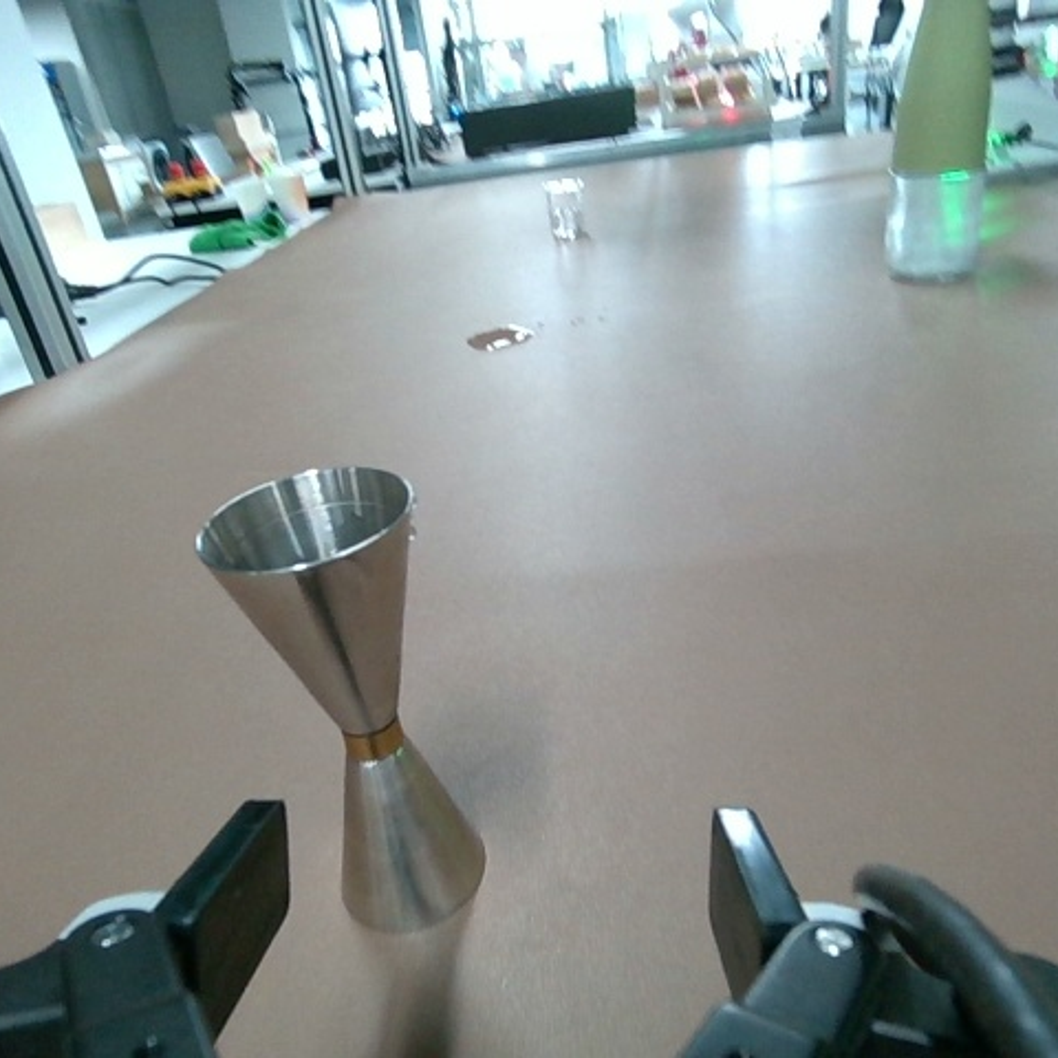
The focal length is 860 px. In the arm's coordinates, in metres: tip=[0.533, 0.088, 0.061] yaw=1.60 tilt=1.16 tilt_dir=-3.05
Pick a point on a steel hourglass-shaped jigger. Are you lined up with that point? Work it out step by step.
Steel hourglass-shaped jigger: pixel (358, 706)
Going straight down, the gripper lands at: (546, 1046)
Offset right in the picture ~ -0.035 m
Offset up in the picture ~ 0.043 m
Picture right, in the arm's axes = (cos(yaw), sin(yaw)) = (cos(1.60), sin(1.60)) = (-0.029, 1.000)
Picture up, in the arm's axes = (-sin(yaw), cos(yaw)) = (-1.000, -0.029)
Move = offset right * picture right + offset up * picture up = -0.035 * (-0.029, 1.000) + 0.043 * (-1.000, -0.029) = (-0.042, -0.036) m
Goal = tip + move = (0.533, 0.088) + (-0.042, -0.036) = (0.491, 0.052) m
Length of the move = sqrt((-0.042)**2 + (-0.036)**2) = 0.055 m
Lined up (within 0.02 m)? 0.055 >= 0.02, so no
